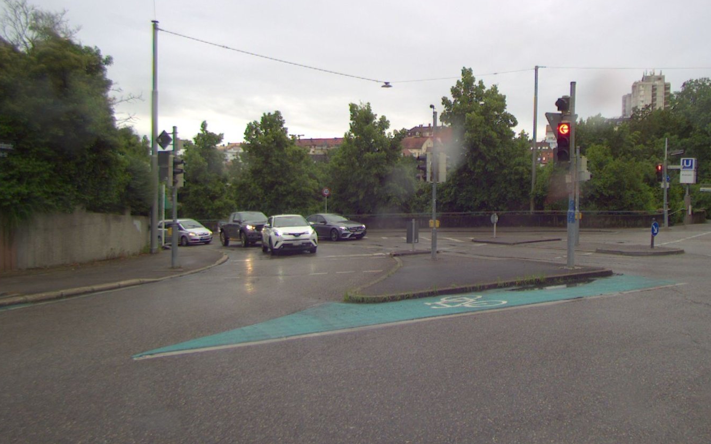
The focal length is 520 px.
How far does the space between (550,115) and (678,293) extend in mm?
4730

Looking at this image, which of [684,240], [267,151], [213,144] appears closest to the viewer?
[684,240]

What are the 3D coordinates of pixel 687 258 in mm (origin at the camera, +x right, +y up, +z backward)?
(8233, -886, -12310)

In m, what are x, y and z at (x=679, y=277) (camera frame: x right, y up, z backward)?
(6.41, -1.06, -9.87)

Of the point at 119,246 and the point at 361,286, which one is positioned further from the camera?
the point at 119,246

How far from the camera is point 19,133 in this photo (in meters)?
13.8

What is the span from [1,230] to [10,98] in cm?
320

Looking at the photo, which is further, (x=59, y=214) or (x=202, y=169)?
(x=202, y=169)

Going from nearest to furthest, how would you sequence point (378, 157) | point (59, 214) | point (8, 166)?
point (8, 166)
point (59, 214)
point (378, 157)

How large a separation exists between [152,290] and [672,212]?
3146cm

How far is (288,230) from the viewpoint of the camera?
2023 cm

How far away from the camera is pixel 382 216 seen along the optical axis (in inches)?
1490

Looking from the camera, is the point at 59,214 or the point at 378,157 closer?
the point at 59,214

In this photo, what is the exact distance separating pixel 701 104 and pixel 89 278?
287ft

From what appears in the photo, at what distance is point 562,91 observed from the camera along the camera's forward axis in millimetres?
10947

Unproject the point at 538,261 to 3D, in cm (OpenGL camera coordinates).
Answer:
(442, -91, -1237)

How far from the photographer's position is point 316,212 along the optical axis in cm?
4142

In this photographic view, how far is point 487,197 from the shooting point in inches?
1313

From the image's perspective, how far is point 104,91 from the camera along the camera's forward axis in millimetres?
16656

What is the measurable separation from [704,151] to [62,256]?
261 feet

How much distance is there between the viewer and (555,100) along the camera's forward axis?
1099cm

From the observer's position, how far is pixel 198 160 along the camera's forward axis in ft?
160

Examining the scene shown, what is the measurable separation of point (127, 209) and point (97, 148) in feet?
17.6
